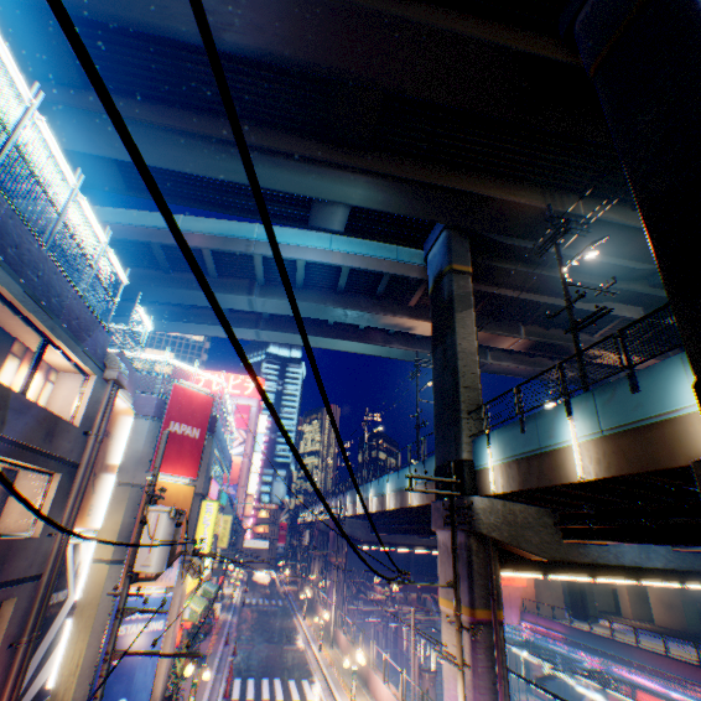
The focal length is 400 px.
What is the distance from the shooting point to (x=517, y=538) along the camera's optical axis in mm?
16920

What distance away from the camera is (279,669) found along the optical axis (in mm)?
24116

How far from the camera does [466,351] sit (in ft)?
69.0

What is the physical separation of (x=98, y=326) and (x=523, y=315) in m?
30.4

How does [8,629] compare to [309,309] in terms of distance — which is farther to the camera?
[309,309]

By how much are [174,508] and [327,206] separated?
63.0ft

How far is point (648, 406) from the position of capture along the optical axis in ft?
34.0

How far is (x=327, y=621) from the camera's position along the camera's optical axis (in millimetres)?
34364

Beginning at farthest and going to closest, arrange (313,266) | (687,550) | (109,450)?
1. (313,266)
2. (687,550)
3. (109,450)

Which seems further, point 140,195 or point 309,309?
point 309,309

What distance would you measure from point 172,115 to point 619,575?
99.4 feet

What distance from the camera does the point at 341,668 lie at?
24.6 metres

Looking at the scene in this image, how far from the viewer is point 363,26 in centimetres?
1443

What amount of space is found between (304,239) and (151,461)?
1755 cm

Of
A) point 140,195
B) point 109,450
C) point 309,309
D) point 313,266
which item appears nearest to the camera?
point 109,450

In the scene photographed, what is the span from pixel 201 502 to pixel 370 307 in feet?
59.3

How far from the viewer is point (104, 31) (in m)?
16.4

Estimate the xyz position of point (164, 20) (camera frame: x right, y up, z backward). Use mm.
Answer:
(-6999, 12413, -14522)

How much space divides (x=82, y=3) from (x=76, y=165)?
1101 centimetres

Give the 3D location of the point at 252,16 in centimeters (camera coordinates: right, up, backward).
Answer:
(-362, 1230, -1429)

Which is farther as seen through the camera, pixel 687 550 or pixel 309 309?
pixel 309 309

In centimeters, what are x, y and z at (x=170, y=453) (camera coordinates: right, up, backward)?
(-868, -495, -1898)

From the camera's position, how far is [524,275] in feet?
84.4
